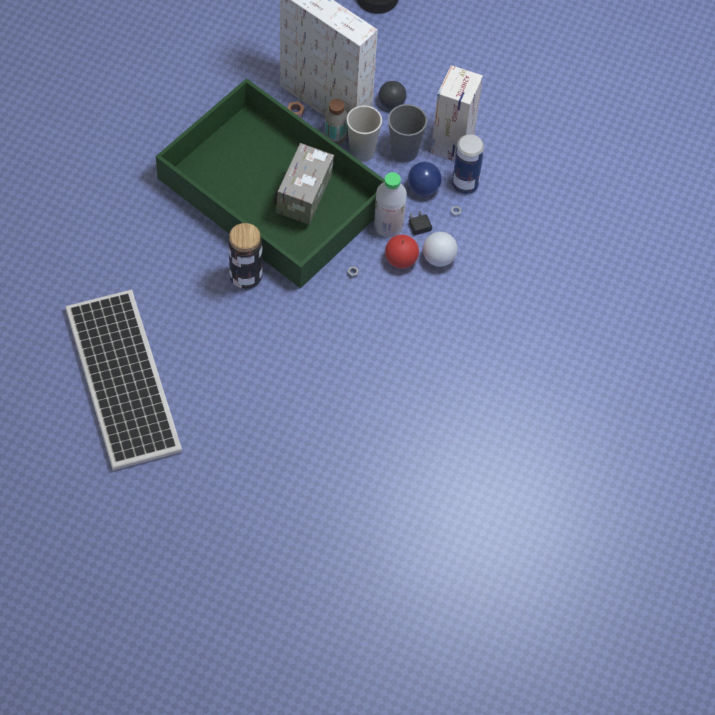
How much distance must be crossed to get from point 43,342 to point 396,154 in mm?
796

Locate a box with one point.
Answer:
[326, 54]

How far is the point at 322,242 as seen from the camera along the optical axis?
385.3 cm

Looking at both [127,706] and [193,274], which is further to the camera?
[193,274]

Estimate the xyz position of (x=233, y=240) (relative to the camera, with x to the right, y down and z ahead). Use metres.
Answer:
(-0.230, -0.217, 3.681)

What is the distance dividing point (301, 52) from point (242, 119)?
0.644 ft

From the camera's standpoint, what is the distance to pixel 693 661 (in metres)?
3.446

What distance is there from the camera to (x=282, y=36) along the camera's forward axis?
3899mm

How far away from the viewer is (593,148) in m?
3.991

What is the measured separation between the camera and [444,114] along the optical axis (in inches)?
151.52

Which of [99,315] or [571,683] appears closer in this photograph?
[571,683]

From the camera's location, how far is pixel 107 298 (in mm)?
3759

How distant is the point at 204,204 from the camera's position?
384.7cm

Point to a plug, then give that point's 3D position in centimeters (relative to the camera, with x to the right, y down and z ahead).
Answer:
(420,224), at (12.2, -26.0, 386.5)

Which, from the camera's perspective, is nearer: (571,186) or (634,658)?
(634,658)

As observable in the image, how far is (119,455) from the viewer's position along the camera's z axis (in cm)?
358.9

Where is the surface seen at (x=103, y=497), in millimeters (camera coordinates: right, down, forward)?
(-457, 251, 3566)

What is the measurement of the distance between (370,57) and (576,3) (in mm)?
598

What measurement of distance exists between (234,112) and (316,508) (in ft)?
2.915
